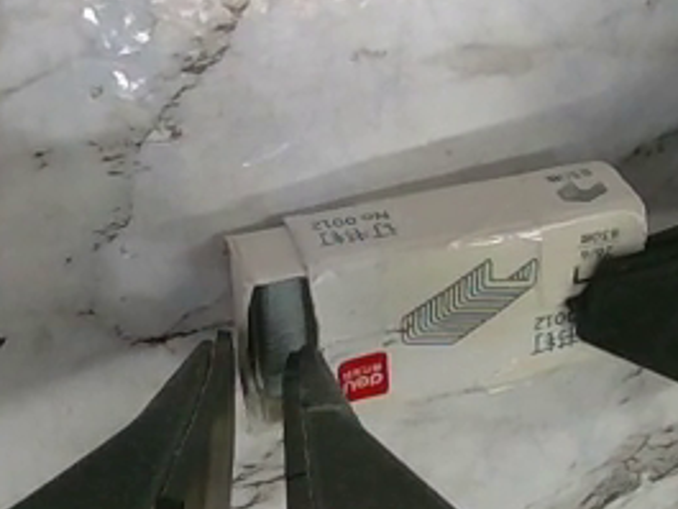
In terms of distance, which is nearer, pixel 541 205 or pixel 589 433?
pixel 541 205

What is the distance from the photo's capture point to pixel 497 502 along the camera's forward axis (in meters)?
0.214

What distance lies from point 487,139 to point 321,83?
0.109 ft

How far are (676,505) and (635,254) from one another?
10.7cm

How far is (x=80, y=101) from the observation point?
136 mm

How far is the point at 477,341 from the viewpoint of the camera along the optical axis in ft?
0.524

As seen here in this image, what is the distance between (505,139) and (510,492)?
0.083m

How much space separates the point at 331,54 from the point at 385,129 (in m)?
0.016

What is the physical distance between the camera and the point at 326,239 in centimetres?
15.1

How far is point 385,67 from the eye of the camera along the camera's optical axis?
0.504 feet

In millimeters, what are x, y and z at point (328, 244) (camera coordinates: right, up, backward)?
(-2, 2, -149)

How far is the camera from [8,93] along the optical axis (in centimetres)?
13.2

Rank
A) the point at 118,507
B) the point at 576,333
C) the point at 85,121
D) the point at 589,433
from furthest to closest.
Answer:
the point at 589,433
the point at 576,333
the point at 85,121
the point at 118,507

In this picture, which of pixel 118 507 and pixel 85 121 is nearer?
pixel 118 507

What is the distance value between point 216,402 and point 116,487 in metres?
0.041

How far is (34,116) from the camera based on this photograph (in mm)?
135

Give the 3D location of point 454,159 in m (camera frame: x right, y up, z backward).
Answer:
(0.019, 0.016, -0.167)

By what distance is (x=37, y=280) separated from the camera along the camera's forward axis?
14.7 cm

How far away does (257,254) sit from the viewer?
0.149 m

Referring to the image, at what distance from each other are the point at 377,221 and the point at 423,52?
1.06 inches

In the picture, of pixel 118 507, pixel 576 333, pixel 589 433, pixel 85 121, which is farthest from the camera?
pixel 589 433

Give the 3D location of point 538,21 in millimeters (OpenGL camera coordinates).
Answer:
(32, 37, -161)

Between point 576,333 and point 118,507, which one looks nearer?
point 118,507
